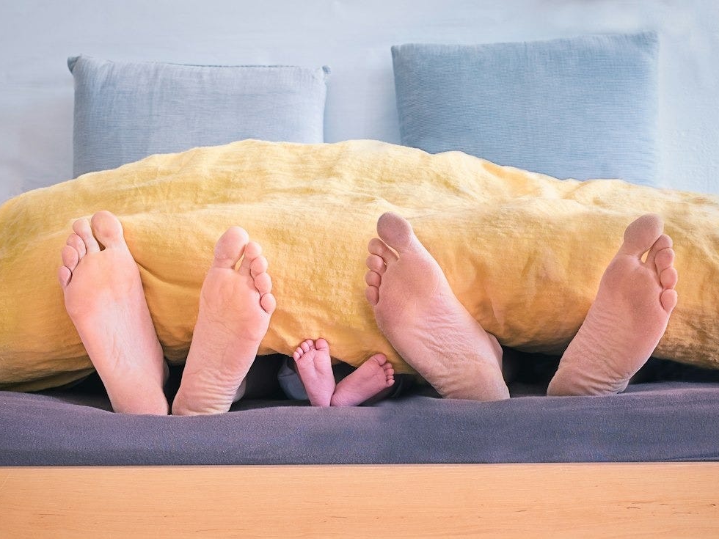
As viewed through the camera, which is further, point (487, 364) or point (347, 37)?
point (347, 37)

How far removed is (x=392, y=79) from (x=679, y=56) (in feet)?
2.93

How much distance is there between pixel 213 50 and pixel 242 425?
1755 mm

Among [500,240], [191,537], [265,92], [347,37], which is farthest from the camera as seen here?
[347,37]

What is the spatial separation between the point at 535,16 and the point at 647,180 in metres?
0.70

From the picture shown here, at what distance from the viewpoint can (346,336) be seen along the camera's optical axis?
3.21 feet

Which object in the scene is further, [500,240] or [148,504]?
[500,240]

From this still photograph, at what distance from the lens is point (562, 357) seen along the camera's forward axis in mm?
941

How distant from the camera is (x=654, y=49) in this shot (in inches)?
76.9

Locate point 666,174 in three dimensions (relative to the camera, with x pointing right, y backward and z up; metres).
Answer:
(0.94, -2.16, 0.29)

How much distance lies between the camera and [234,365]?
92 cm

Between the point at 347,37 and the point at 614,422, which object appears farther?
the point at 347,37

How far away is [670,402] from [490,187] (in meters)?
0.56

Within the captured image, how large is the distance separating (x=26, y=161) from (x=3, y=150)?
0.08 metres

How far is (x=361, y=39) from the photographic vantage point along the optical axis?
227 cm

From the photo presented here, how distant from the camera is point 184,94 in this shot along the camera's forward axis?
1.92 m

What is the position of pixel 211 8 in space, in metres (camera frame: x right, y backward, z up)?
(-0.48, -2.30, 0.84)

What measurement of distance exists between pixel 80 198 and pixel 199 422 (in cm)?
54

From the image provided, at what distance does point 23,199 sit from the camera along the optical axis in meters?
1.21

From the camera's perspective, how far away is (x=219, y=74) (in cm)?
197

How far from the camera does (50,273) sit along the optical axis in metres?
1.01

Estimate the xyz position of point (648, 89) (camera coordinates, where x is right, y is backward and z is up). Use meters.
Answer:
(0.78, -1.91, 0.48)

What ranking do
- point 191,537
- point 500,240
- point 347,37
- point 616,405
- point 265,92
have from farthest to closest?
point 347,37
point 265,92
point 500,240
point 616,405
point 191,537
